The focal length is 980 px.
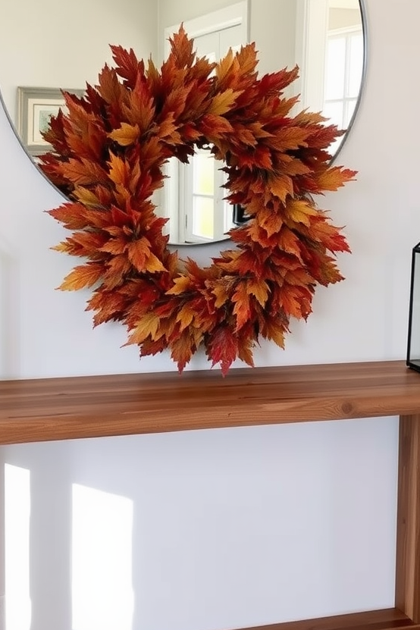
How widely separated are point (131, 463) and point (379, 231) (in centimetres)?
82

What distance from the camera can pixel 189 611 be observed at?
235 centimetres

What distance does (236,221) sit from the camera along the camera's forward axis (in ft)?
7.24

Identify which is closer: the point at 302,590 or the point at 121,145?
the point at 121,145

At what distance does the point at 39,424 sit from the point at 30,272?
0.46 meters

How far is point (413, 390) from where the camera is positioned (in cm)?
209

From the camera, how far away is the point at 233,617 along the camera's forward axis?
2392mm

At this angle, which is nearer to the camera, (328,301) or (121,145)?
(121,145)

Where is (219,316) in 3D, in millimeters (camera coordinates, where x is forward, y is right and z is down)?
(2093, 20, 3)

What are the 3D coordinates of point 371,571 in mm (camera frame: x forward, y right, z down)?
(2512, 407, 648)

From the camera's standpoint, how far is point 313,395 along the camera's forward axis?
2012mm

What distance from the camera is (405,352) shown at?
97.7 inches

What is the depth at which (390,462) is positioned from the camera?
2499mm

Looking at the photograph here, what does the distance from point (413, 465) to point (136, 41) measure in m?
1.20

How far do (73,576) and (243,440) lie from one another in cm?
50

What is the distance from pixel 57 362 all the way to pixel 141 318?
25cm

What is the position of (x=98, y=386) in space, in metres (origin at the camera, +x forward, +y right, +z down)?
(2.10, -0.24, 0.15)

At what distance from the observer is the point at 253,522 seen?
94.1 inches

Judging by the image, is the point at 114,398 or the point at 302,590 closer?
the point at 114,398

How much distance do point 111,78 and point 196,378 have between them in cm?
68

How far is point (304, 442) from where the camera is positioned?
2410 millimetres
